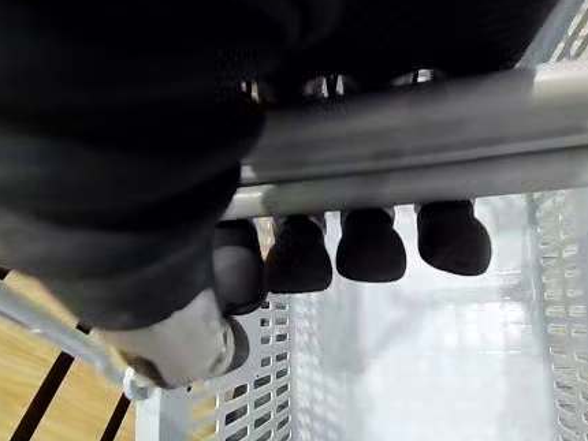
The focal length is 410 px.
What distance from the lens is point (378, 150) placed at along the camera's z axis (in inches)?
2.86

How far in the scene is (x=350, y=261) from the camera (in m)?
0.12

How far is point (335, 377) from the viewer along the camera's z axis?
0.33 m

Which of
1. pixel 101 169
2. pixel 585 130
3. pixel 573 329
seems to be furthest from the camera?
pixel 573 329

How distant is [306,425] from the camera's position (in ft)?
1.06

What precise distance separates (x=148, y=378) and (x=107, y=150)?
0.177 feet

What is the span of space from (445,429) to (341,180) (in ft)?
0.98

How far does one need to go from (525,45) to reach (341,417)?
313mm

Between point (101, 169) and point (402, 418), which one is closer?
point (101, 169)

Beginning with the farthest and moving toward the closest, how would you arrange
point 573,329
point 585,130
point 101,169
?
point 573,329
point 585,130
point 101,169

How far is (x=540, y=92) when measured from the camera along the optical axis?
64 millimetres

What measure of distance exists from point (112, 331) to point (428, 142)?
0.06m

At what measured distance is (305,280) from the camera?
0.12m

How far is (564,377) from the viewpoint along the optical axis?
0.881 feet

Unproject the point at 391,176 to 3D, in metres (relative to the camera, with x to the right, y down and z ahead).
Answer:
(0.019, -0.008, 0.081)

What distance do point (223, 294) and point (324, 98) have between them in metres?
0.05

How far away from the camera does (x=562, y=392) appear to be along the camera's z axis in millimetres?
273

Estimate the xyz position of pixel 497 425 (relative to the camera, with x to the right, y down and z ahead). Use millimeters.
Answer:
(150, 151, 294)

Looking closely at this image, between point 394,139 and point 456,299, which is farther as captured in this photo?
point 456,299

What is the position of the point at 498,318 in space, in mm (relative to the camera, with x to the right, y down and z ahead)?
(150, 72, 300)

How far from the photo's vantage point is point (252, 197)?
0.09 metres

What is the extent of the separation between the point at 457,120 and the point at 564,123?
15 millimetres

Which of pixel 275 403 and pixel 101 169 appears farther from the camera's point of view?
pixel 275 403
